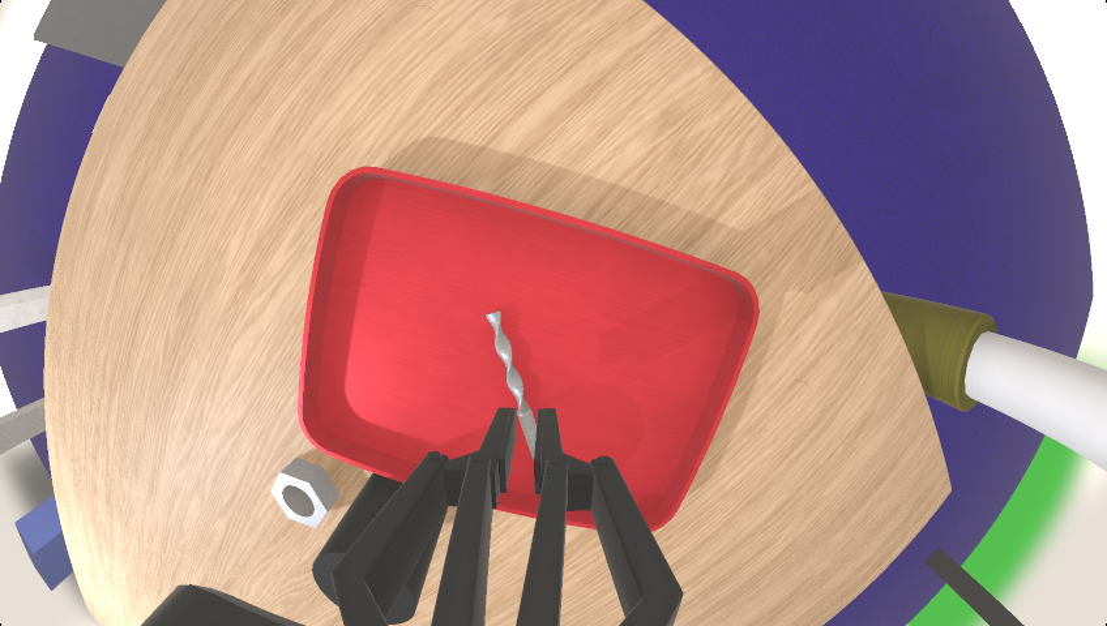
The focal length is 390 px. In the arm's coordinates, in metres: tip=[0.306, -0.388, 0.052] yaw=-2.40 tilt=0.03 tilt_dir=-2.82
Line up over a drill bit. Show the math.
Drill bit: pixel (513, 381)
Spot straight below the gripper: (529, 394)
Error right in the image ≈ -0.007 m
Error up in the image ≈ 0.010 m
Image right, in the arm's axes = (cos(yaw), sin(yaw)) = (cos(-2.40), sin(-2.40)) = (-0.737, -0.675)
Image up, in the arm's axes = (-sin(yaw), cos(yaw)) = (0.675, -0.737)
Move = error right × image right + error up × image up = -0.007 × (-0.737, -0.675) + 0.010 × (0.675, -0.737) = (0.012, -0.003) m
Target = tip + move = (0.306, -0.388) + (0.012, -0.003) = (0.318, -0.391) m
Distance to move = √(0.012² + (-0.003)²) = 0.012 m
Lined up before moving (within 0.02 m)? 0.012 < 0.02, so yes
